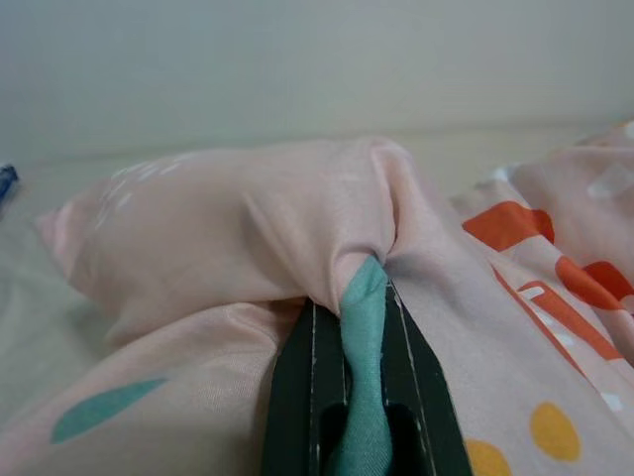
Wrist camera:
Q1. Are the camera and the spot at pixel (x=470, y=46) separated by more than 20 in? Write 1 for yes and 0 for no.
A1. 1

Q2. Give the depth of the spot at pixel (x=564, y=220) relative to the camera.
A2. Around 22.2 cm

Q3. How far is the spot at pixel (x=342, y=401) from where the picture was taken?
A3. Around 6.6 cm

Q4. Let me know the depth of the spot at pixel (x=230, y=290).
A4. Around 10.5 cm

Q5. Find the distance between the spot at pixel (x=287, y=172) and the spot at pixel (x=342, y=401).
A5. Around 6.7 cm

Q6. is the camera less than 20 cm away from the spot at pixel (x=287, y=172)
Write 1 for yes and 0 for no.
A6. 1

